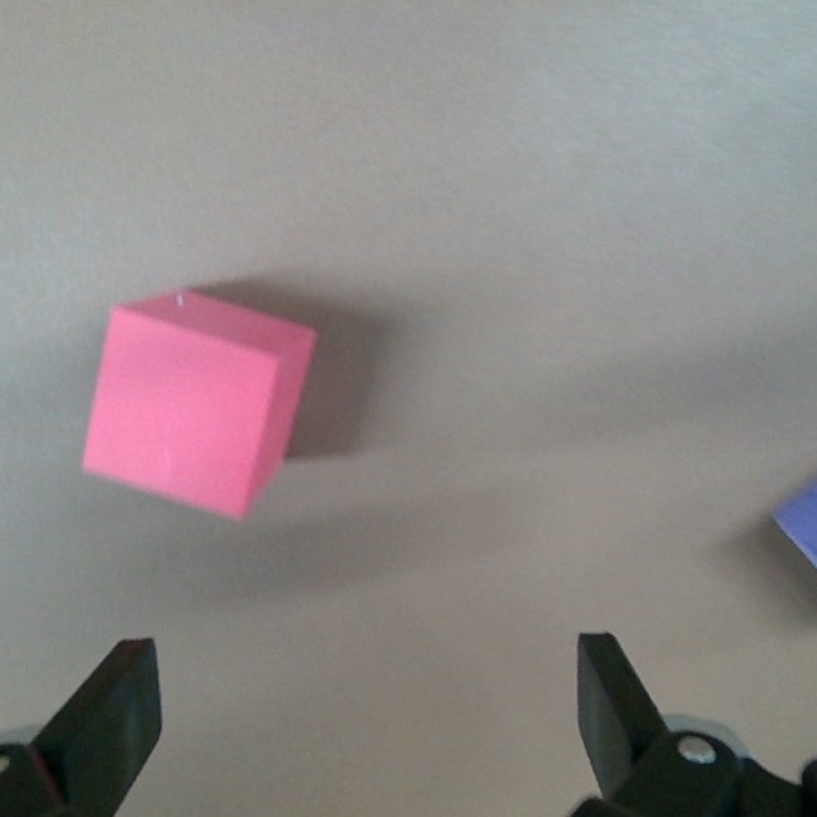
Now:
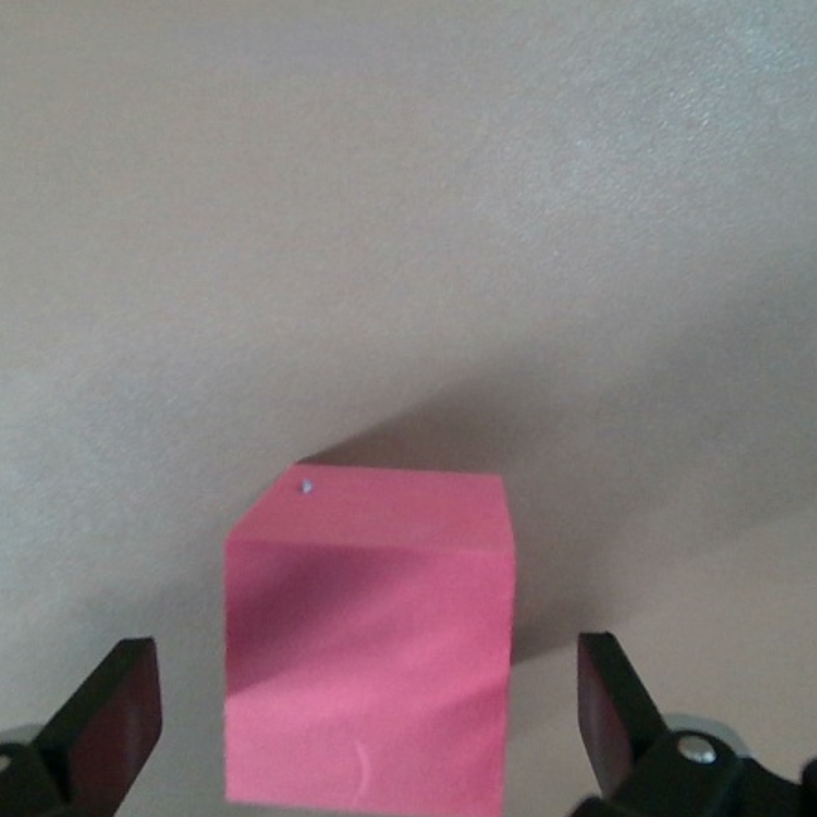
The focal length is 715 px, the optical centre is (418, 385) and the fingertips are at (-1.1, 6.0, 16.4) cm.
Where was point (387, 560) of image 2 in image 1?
[213, 347]
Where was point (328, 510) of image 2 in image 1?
[188, 315]
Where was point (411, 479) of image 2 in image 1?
[254, 315]
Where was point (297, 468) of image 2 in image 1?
[181, 290]
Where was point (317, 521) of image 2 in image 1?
[177, 317]
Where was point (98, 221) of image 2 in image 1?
[83, 87]
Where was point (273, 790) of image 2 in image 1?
[110, 466]
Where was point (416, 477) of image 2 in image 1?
[258, 315]
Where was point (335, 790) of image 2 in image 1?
[148, 472]
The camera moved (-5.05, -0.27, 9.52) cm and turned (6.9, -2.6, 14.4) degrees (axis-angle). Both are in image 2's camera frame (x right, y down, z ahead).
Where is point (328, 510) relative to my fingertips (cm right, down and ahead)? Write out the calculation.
In image 1: (188, 315)
Lens distortion: small
Without the rotation = (188, 315) rotated by (-6.9, 2.6, -14.4) degrees = (224, 455)
Disparity in x = 224 - 328 = -104 px
Pixels from centre = 224 - 418 = -194 px
Depth = (focal length * move right - pixels from centre * move ahead) / disparity = (715 * (-5.05) - (-194) * 9.52) / (-104) = (-3610.75 - (-1846.88)) / (-104) = -1763.87 / (-104) = 17.0 cm
Right of the camera = (x - centre x) * depth / focal length = (328 - 418) * 17.0 / 715 = -2.1 cm
Down from the camera = (y - centre y) * depth / focal length = (510 - 385) * 17.0 / 715 = 3.0 cm
Offset = (right, down, depth) - fingertips = (-2.1, 3.0, 17.0) - (-1.1, 6.0, 16.4) = (-1.0, -3.0, 0.6) cm
Between the fingers? no
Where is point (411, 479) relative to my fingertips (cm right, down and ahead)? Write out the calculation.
In image 1: (254, 315)
Lens distortion: small
Without the rotation = (254, 315) rotated by (-6.9, 2.6, -14.4) degrees = (286, 439)
Disparity in x = 286 - 411 = -125 px
Pixels from centre = 286 - 418 = -132 px
Depth = (focal length * move right - pixels from centre * move ahead) / disparity = (715 * (-5.05) - (-132) * 9.52) / (-125) = (-3610.75 - (-1256.64)) / (-125) = -2354.11 / (-125) = 18.8 cm
Right of the camera = (x - centre x) * depth / focal length = (411 - 418) * 18.8 / 715 = -0.2 cm
Down from the camera = (y - centre y) * depth / focal length = (479 - 385) * 18.8 / 715 = 2.5 cm
Offset = (right, down, depth) - fingertips = (-0.2, 2.5, 18.8) - (-1.1, 6.0, 16.4) = (0.9, -3.5, 2.4) cm
Between the fingers? no
